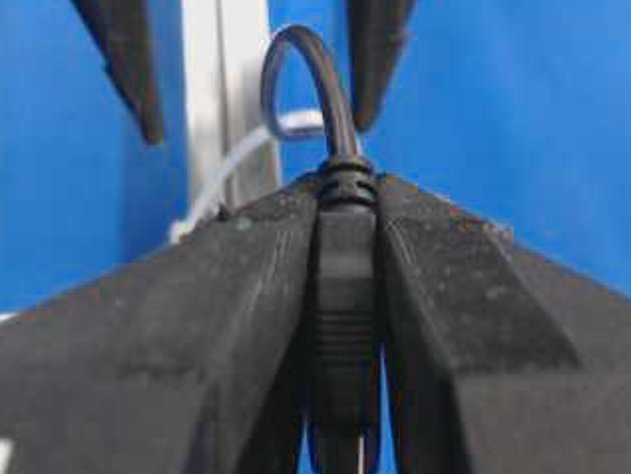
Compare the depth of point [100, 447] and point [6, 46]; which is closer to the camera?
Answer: That's point [100, 447].
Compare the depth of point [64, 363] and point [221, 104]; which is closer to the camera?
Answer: That's point [64, 363].
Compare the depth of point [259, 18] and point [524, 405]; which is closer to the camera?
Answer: That's point [524, 405].
